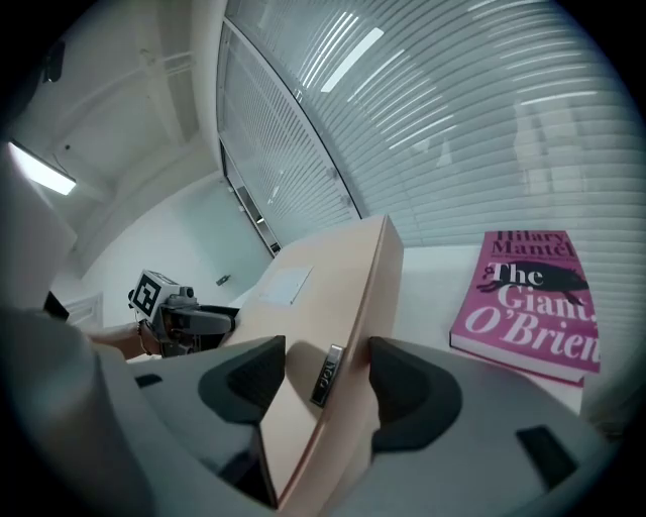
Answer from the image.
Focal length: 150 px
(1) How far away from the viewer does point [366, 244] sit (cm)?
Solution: I'd say 12.3 cm.
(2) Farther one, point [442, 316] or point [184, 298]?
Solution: Point [184, 298] is farther.
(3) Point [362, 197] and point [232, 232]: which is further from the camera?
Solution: point [232, 232]
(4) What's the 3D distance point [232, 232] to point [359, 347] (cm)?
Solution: Approximately 239.7 cm.
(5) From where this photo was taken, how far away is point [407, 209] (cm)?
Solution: 35.6 cm.
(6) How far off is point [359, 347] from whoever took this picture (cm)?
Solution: Estimated at 8.6 cm.
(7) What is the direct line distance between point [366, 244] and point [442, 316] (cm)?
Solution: My estimate is 17.6 cm.
